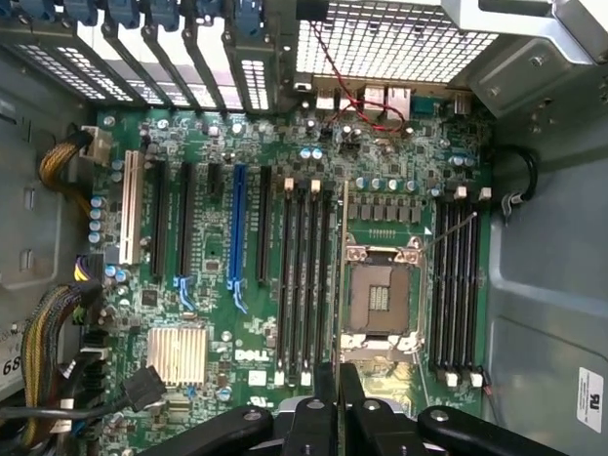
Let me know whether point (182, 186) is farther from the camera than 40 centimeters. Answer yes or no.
No.
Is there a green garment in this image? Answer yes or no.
No.
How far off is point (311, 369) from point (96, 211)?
20.8 centimeters.
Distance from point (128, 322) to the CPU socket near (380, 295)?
20.2 centimeters.
